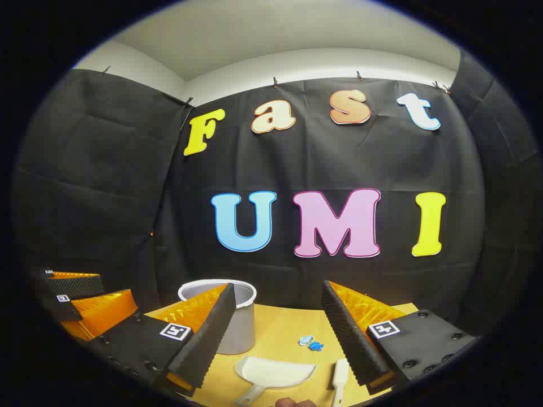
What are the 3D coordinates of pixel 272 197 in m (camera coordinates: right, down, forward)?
(0.004, -0.030, 0.804)

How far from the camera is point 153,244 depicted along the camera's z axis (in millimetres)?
848

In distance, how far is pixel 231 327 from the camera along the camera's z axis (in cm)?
34.3

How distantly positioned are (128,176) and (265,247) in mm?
814

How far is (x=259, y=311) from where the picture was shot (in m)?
0.682

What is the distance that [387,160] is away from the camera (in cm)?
64.0

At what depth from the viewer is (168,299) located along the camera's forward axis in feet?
2.722

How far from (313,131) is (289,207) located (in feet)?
1.371

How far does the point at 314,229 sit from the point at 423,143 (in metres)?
0.704

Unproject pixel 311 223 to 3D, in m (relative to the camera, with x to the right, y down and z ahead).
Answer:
(0.167, 0.091, 0.730)

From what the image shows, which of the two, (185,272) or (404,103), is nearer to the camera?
(404,103)

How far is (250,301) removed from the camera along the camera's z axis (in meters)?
0.395

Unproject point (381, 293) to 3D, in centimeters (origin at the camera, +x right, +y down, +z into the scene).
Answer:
(47.8, 44.1, 58.9)

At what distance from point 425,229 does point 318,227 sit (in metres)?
0.481

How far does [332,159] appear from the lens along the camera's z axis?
72.8cm

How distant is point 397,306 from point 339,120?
102.8 cm

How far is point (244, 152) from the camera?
0.884 m

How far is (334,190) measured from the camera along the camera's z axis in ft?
2.339

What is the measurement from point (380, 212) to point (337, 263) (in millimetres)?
298
